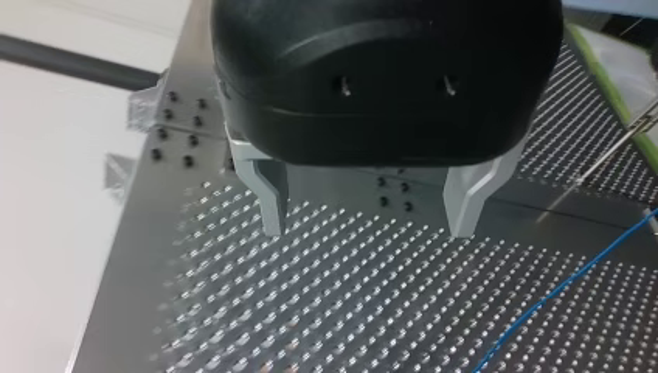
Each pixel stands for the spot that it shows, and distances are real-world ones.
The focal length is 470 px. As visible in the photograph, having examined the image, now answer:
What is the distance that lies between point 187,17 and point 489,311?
1.705ft

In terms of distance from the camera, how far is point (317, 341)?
0.390m

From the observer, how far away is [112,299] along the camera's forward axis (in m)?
0.356

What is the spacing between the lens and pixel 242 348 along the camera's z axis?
365mm

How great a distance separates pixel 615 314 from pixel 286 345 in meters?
0.392

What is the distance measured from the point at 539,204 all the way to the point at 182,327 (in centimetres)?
47.8

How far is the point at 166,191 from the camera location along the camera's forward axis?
0.435 meters

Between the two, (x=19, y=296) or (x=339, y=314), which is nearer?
(x=19, y=296)

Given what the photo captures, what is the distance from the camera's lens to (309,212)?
47.9 cm

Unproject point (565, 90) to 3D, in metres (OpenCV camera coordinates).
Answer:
(0.436, -0.208, 0.892)

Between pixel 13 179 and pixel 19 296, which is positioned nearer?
pixel 19 296

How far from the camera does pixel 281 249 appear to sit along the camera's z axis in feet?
1.450

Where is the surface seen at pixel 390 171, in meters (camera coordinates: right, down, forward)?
(0.067, -0.035, 0.563)

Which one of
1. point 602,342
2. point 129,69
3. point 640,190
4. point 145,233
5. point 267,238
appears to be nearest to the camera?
point 145,233

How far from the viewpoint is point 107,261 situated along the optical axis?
1.226 ft

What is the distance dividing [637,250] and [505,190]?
0.653 feet

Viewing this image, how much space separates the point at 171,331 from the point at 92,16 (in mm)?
452

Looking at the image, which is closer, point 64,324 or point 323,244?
point 64,324

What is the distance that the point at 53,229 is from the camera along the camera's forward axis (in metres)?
0.395

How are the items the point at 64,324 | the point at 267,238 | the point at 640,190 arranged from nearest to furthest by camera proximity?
the point at 64,324, the point at 267,238, the point at 640,190

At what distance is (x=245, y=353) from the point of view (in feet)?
1.191

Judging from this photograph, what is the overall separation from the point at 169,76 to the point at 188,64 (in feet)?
0.119

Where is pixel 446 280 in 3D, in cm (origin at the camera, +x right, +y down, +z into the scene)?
(11.4, 8.1, 48.2)
